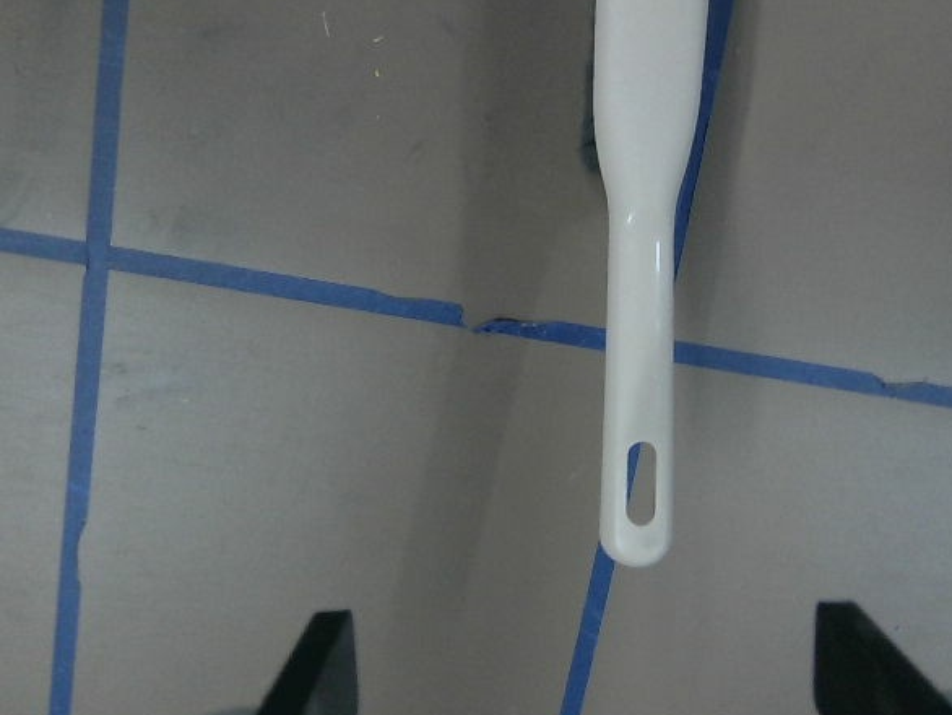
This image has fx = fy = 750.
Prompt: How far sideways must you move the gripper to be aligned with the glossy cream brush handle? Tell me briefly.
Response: About 3.0 centimetres right.

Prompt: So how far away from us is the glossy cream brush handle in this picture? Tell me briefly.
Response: Somewhere near 25.0 centimetres.

